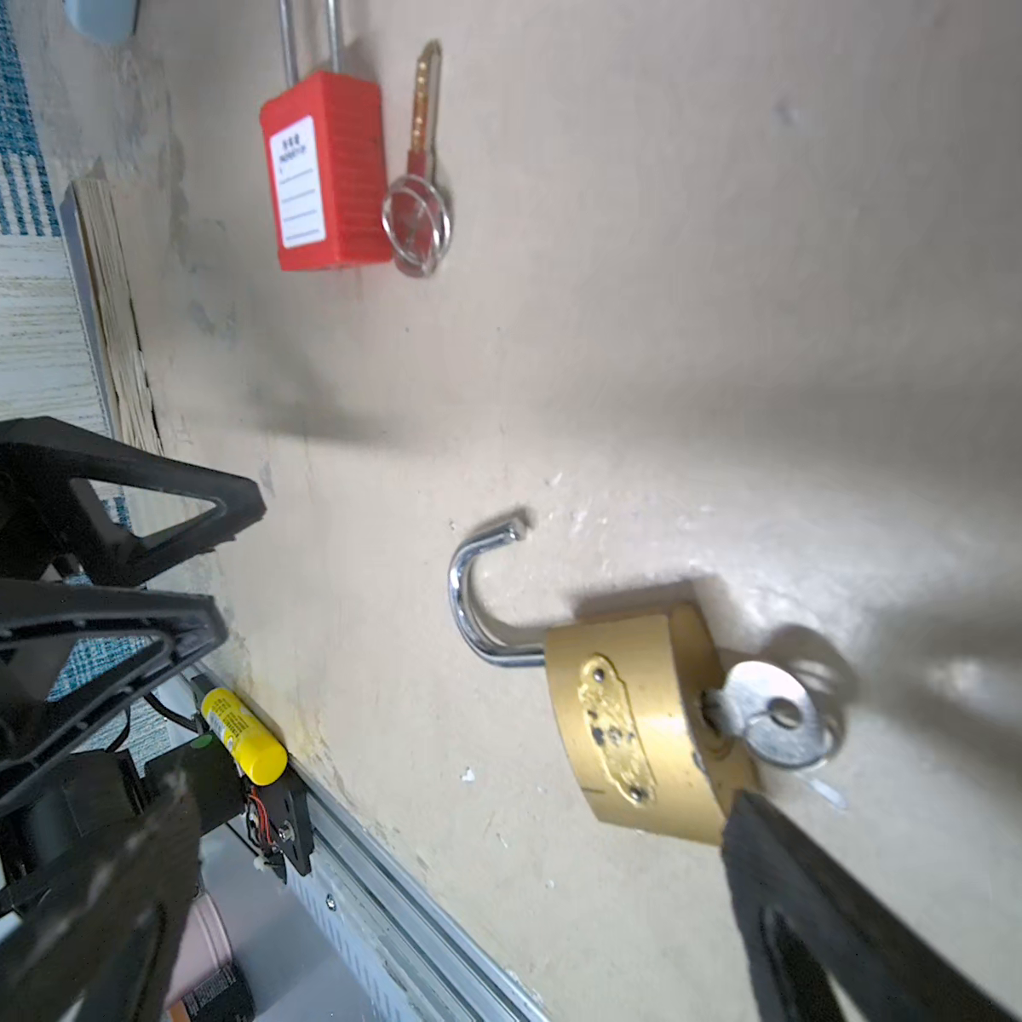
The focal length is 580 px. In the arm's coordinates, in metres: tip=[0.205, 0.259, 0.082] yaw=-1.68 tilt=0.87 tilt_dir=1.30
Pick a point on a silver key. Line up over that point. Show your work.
Silver key: pixel (772, 712)
Where the gripper would land: (633, 695)
Error right in the image ≈ 0.024 m
Error up in the image ≈ 0.004 m
Image right, in the arm's axes = (cos(yaw), sin(yaw)) = (cos(-1.68), sin(-1.68)) = (-0.109, -0.994)
Image up, in the arm's axes = (-sin(yaw), cos(yaw)) = (0.994, -0.109)
Move = error right × image right + error up × image up = 0.024 × (-0.109, -0.994) + 0.004 × (0.994, -0.109) = (0.001, -0.024) m
Target = tip + move = (0.205, 0.259) + (0.001, -0.024) = (0.206, 0.235) m
Length of the move = √(0.001² + (-0.024)²) = 0.024 m
Lined up before the move (within 0.02 m)? 0.024 ≥ 0.02, so no
